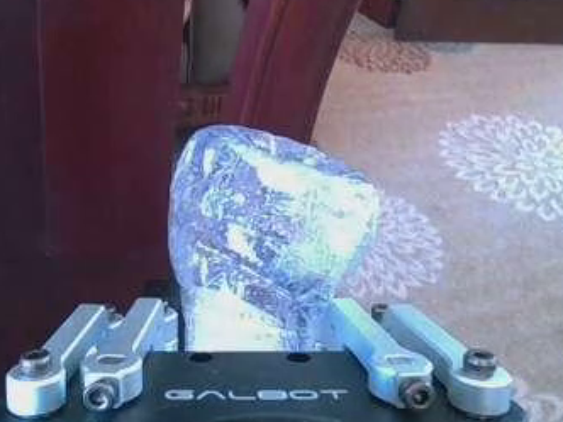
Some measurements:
1. Distance to the surface at <389, 43> exceeds distance to the surface at <211, 5> by how much? [m]
About 0.85 m
2. From where this photo was taken, how far away is the surface at <536, 155>? [m]
About 1.55 m
3. Camera distance of the surface at <541, 316>? [m]
About 1.12 m
4. How much is the distance from the surface at <540, 212> to the surface at <484, 188>? [m]
About 0.11 m
